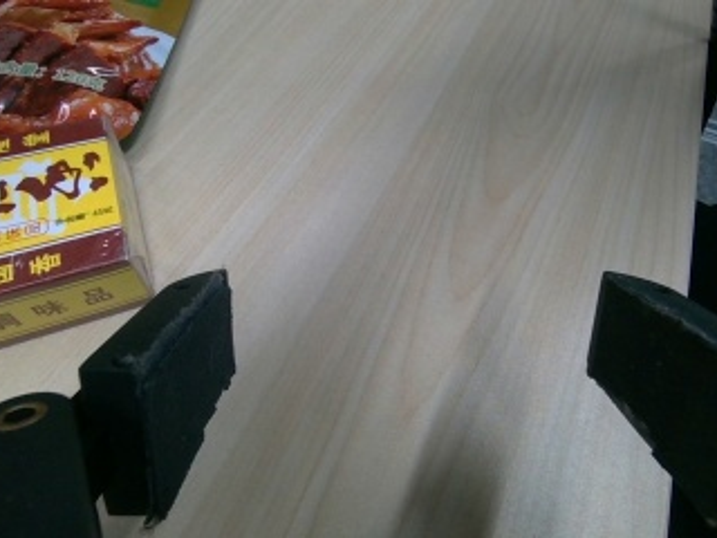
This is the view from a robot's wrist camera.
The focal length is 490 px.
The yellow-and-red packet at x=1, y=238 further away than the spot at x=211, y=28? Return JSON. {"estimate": false}
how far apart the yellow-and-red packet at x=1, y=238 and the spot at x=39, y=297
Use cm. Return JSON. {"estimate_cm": 1.9}
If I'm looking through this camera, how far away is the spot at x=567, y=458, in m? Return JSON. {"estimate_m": 0.127}
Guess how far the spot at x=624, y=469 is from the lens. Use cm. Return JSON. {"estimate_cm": 12.6}
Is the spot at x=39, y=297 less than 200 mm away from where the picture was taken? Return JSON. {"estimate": true}
